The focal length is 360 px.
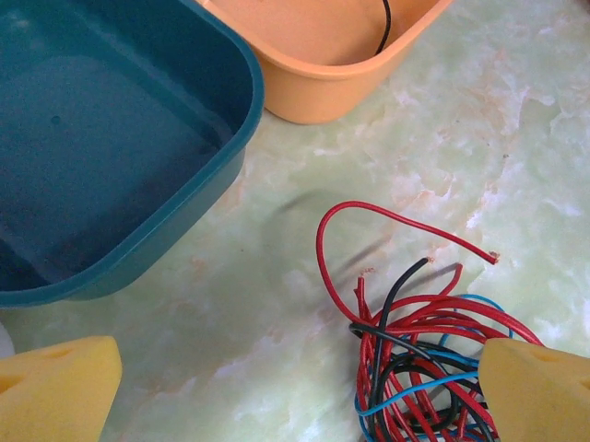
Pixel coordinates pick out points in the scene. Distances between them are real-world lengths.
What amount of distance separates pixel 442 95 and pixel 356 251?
0.474ft

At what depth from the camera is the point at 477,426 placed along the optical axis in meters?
0.183

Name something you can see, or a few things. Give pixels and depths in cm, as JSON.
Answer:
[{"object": "teal bin", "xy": [93, 137], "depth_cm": 22.0}, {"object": "orange bin", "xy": [322, 87], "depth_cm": 19.5}]

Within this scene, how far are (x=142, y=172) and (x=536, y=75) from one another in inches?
12.16

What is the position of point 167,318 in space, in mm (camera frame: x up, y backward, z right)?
(-52, -193, -68)

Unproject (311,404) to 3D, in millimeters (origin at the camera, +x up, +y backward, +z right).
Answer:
(-96, -187, 8)

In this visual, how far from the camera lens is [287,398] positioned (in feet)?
0.612

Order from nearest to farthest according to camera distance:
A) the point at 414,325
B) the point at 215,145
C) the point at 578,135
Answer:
the point at 414,325, the point at 215,145, the point at 578,135

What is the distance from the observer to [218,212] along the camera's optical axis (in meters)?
0.217

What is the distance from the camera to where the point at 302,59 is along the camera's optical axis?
26.1 cm

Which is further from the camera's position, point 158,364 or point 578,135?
point 578,135

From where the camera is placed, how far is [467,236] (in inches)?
9.14

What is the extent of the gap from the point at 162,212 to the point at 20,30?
20.3cm

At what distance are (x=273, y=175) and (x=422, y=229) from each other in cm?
10.1

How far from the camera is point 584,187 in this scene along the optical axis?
25.7 cm

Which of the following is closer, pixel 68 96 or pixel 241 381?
pixel 241 381

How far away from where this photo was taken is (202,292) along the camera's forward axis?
0.656 ft

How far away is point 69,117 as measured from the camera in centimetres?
22.3
